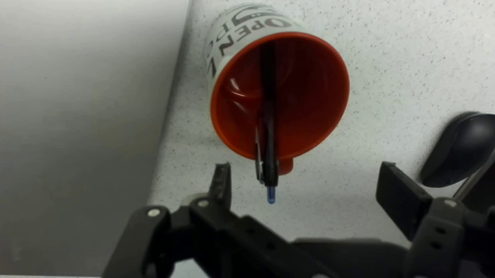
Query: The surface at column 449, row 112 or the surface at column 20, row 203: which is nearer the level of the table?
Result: The surface at column 449, row 112.
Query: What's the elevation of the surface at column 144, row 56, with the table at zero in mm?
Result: About 18 millimeters.
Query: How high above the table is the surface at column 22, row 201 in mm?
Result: About 21 millimeters.
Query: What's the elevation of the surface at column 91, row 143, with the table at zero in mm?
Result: About 20 millimeters.
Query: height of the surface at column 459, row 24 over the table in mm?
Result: About 0 millimeters.
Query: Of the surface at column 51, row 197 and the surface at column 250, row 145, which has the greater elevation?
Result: The surface at column 250, row 145.
